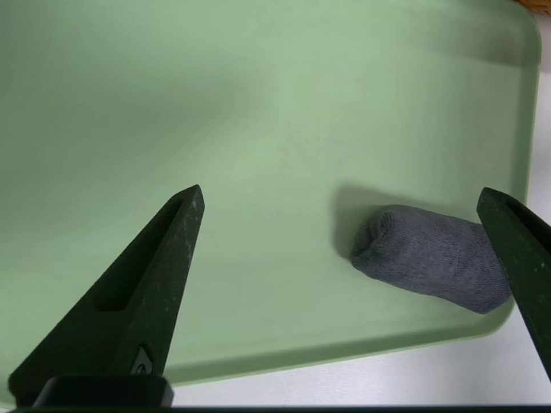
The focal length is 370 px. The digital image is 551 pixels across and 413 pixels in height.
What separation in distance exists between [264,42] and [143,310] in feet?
0.66

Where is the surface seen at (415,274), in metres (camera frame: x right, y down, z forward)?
(0.091, 0.044, 0.232)

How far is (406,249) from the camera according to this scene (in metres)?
0.22

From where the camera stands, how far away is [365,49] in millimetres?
255

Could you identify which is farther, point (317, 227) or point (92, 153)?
point (317, 227)

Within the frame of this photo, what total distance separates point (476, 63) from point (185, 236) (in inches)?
11.08

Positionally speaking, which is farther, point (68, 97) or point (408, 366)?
point (408, 366)

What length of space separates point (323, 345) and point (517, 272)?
0.20 meters

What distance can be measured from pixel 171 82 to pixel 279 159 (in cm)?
8.0

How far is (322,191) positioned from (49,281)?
17.2 centimetres

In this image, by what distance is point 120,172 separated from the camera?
22.3 cm

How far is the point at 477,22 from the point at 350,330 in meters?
0.26

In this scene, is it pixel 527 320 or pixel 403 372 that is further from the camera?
pixel 403 372

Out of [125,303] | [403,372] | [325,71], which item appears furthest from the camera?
[403,372]

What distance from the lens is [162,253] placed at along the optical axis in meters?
0.09

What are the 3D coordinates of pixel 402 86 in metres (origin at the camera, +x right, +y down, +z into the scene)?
(0.094, -0.088, 0.265)

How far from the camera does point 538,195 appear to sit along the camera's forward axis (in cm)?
31.3

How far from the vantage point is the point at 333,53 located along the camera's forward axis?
24.9 centimetres

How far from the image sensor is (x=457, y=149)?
28.4 cm

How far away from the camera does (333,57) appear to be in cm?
25.0

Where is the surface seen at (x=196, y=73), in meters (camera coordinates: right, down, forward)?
(-0.047, -0.080, 0.228)

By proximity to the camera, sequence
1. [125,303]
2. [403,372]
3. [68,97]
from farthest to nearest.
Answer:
[403,372] > [68,97] > [125,303]

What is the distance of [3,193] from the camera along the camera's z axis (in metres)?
0.21
